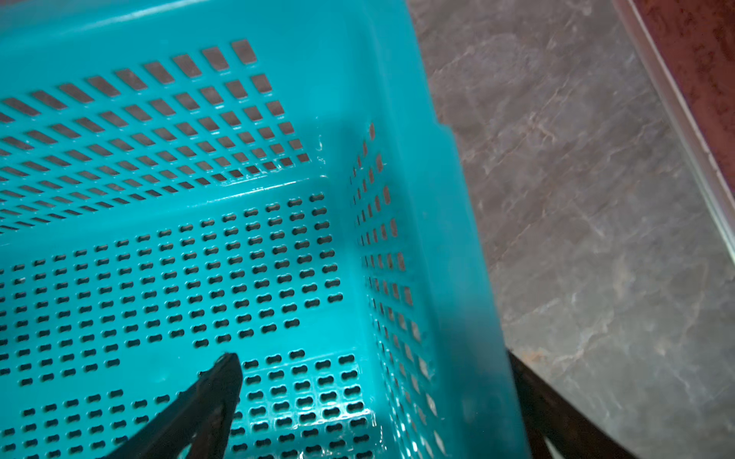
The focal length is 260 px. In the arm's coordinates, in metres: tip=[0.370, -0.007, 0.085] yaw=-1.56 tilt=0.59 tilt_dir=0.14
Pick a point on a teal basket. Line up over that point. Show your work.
Teal basket: at (236, 203)
Spot straight below the gripper: (372, 329)
Gap right in the image ≈ -0.093 m
Gap up in the image ≈ 0.072 m
Image right, in the arm's axes = (cos(yaw), sin(yaw)) = (cos(-1.56), sin(-1.56)) = (0.011, -1.000)
Image up, in the arm's axes = (-sin(yaw), cos(yaw)) = (1.000, 0.011)
Move = gap right × image right + gap up × image up = -0.093 × (0.011, -1.000) + 0.072 × (1.000, 0.011) = (0.071, 0.094) m
New position = tip + move = (0.370, -0.007) + (0.071, 0.094) = (0.441, 0.087) m
Length of the move = √(0.071² + 0.094²) = 0.118 m
Lined up to begin with (within 0.02 m)? 0.118 ≥ 0.02, so no
